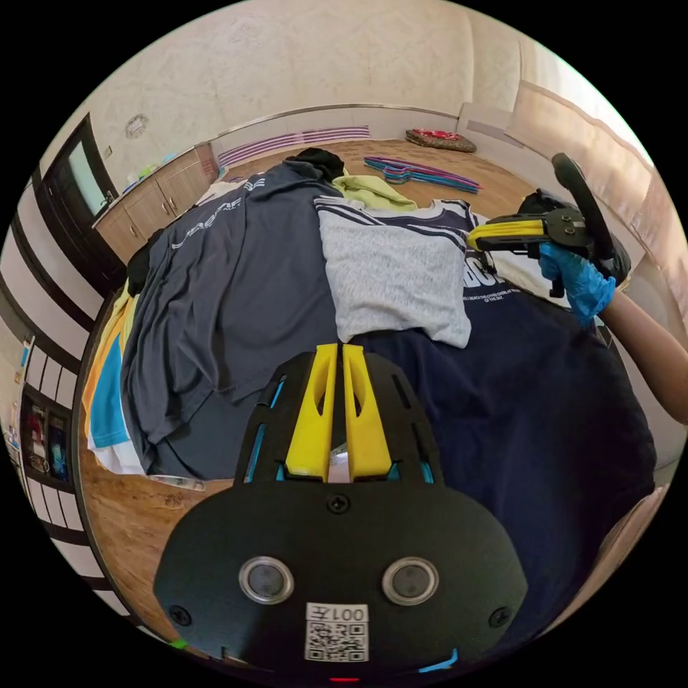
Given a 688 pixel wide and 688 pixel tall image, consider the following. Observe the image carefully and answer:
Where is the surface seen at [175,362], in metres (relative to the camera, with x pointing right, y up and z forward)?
(-0.204, -0.017, 0.185)

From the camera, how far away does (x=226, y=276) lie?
20.0 cm

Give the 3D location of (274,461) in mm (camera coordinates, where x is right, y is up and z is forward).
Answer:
(-26, -39, 61)

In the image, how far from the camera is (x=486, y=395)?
17.3cm

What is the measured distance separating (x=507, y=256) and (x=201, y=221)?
2.073 ft

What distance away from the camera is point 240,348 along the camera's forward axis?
186mm

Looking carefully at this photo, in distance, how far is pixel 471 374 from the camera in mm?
180

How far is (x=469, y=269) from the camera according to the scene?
0.262m

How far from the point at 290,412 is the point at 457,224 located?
1.542 feet

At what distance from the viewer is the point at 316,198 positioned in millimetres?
285

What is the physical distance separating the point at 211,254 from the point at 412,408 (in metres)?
0.321

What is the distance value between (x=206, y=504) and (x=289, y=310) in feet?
0.621

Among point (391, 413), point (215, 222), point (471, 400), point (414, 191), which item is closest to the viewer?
point (391, 413)

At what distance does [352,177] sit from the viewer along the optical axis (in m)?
0.347

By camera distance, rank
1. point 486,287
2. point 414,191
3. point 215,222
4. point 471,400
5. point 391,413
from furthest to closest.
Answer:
point 414,191 → point 215,222 → point 486,287 → point 471,400 → point 391,413

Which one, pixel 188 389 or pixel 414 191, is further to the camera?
pixel 414 191

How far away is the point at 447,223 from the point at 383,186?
16.1 centimetres

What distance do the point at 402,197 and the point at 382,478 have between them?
19.11 inches

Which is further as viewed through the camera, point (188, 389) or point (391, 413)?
point (188, 389)

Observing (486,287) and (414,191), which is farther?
(414,191)

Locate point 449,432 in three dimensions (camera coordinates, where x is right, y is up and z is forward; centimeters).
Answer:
(9.7, -8.0, 16.8)

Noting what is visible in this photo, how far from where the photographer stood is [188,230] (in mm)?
328

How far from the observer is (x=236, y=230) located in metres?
0.260
